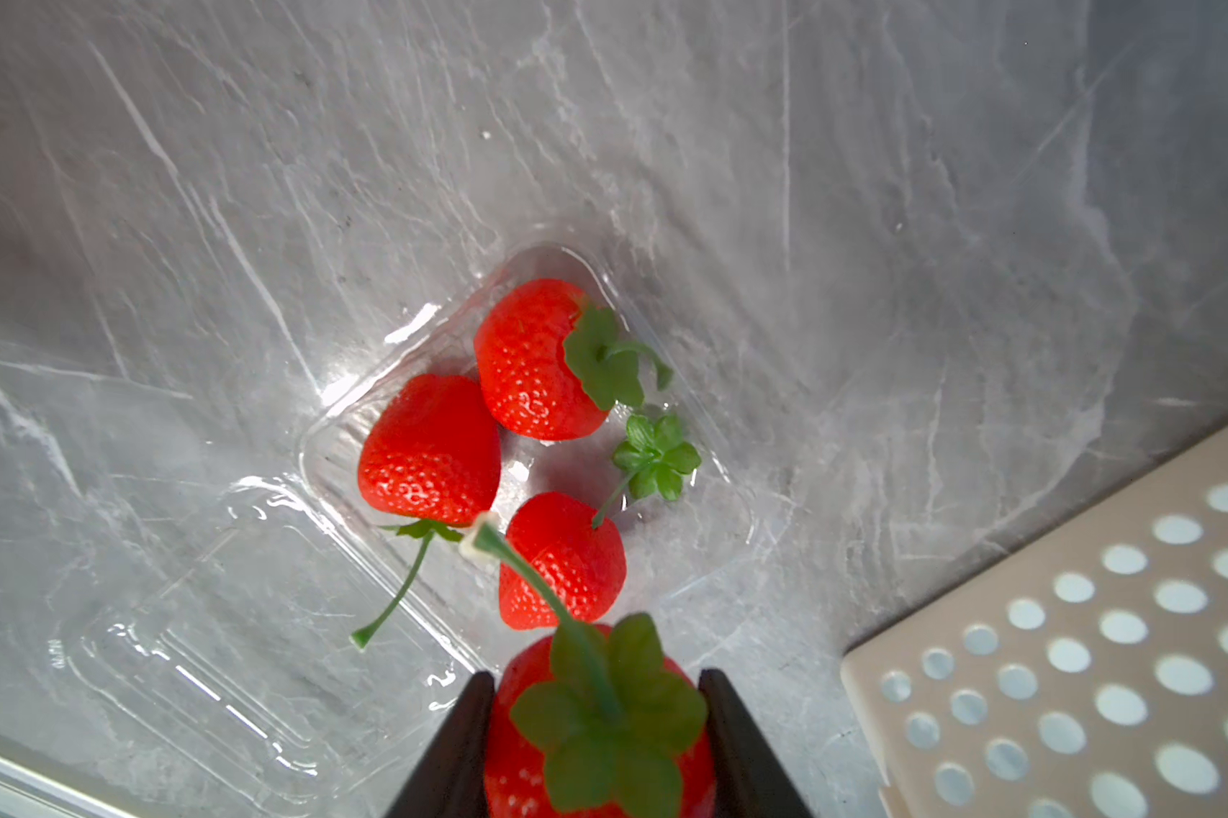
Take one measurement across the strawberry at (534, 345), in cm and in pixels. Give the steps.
Actual size ≈ 3.8 cm
Opposite edges: (495, 306), (606, 416)
Apparent size = sqrt((606 - 495)^2 + (416 - 306)^2) = 156 px
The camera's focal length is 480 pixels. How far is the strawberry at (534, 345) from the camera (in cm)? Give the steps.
Distance = focal length * actual size / apparent size = 480 * 3.8 / 156 = 11.7 cm
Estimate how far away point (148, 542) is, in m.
0.180
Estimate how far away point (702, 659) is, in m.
0.191
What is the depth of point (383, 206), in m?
0.137
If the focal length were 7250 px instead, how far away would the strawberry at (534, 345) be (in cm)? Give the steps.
Distance = focal length * actual size / apparent size = 7250 * 3.8 / 156 = 176.6 cm
